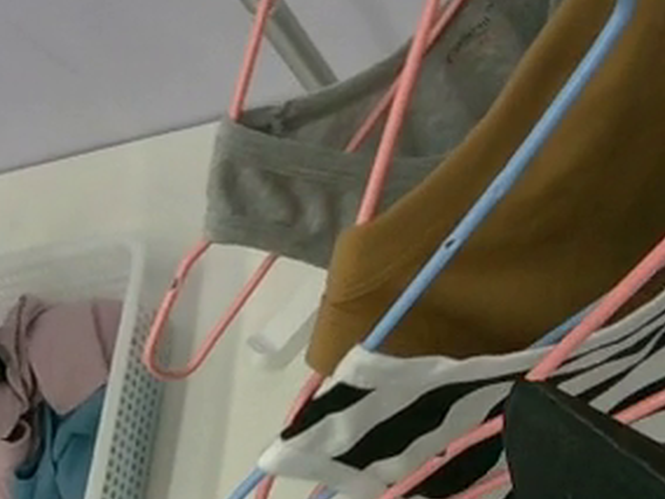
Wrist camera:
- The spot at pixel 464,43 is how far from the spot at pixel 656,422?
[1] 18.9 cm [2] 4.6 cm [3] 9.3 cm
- 1
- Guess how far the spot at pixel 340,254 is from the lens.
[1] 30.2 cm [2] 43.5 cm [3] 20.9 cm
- 1
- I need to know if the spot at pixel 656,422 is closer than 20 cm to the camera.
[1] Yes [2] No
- 2
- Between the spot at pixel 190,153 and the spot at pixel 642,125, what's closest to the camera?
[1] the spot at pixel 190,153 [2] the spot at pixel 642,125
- 2
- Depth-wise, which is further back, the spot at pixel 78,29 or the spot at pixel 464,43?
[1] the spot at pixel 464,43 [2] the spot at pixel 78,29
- 2
